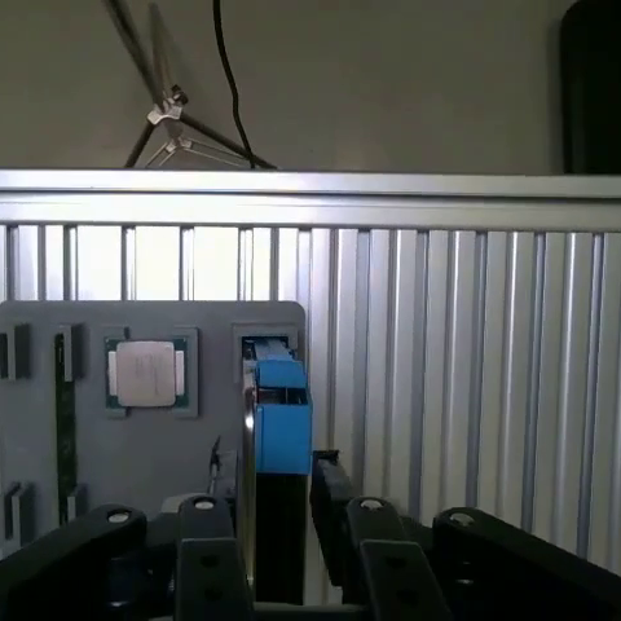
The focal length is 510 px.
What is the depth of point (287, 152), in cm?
113.4
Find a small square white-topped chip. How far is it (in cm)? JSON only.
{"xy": [145, 362], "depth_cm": 32.7}
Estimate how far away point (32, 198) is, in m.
0.34
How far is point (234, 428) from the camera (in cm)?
34.1
